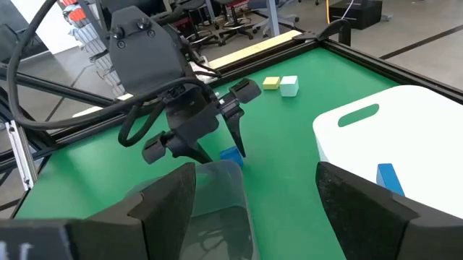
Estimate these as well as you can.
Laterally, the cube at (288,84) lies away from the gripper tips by 3.8 inches to the right.
